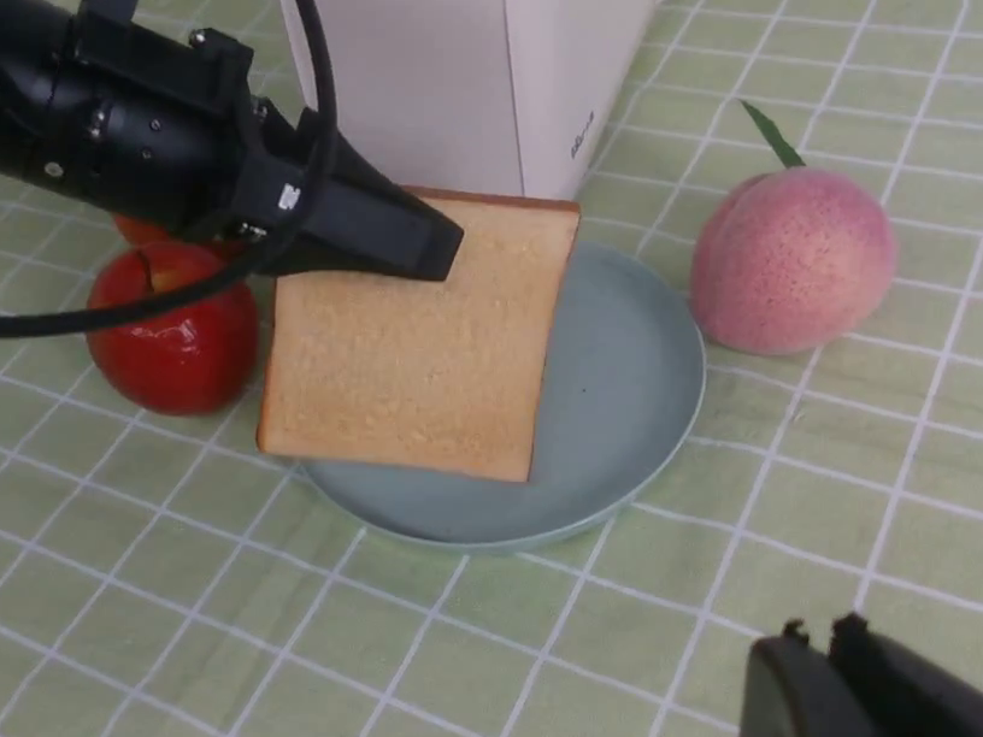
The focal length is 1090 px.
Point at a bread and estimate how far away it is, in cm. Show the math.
Position in the image: (406, 357)
Endpoints: (275, 312), (548, 343)
Size in the image = √((548 - 275)² + (343 - 312)²) = 275 px
True size ≈ 10.0 cm
Depth = focal length × true size / size in the image = 1090 × 10.0 / 275 = 39.6 cm
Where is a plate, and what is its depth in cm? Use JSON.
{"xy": [625, 365], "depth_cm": 50.0}
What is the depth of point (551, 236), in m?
0.382
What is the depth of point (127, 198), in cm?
33.8
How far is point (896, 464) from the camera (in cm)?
44.1
